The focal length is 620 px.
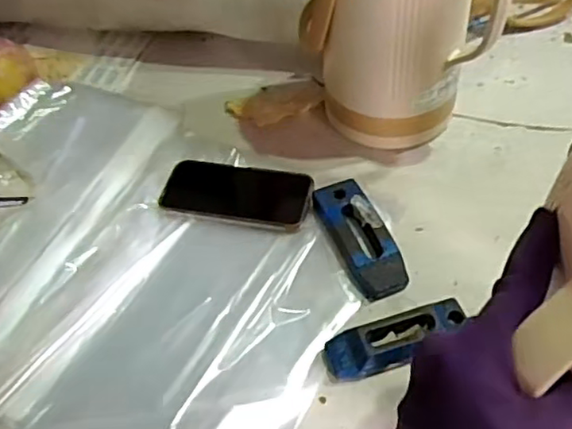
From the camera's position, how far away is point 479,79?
80.3 centimetres

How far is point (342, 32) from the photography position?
0.637 m

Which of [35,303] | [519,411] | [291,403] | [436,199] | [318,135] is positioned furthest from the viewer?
[318,135]

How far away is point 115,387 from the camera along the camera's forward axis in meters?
0.554

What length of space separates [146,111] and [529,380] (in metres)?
0.615

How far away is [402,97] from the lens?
663 mm

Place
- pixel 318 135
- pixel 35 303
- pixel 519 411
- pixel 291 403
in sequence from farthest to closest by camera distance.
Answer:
pixel 318 135, pixel 35 303, pixel 291 403, pixel 519 411

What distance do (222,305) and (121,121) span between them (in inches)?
11.52

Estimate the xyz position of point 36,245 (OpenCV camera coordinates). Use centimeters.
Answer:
(-25.6, 3.3, 63.9)

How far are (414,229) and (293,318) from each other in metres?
0.166

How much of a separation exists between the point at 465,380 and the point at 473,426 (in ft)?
0.061

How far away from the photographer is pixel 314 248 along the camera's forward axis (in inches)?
25.20

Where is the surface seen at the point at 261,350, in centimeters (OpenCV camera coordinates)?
(-2.2, 12.6, 57.2)

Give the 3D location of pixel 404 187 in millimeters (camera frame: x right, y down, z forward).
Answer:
(133, -30, 690)

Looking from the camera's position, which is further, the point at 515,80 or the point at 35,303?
the point at 515,80

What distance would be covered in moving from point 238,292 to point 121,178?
200 mm

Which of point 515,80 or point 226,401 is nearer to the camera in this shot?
point 226,401

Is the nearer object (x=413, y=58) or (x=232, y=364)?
(x=232, y=364)

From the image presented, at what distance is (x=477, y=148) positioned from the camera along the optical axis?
0.732m

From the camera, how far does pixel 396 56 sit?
24.58 inches

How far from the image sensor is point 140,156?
0.722 metres

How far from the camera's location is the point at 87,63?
87.2cm

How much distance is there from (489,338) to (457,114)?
548 millimetres
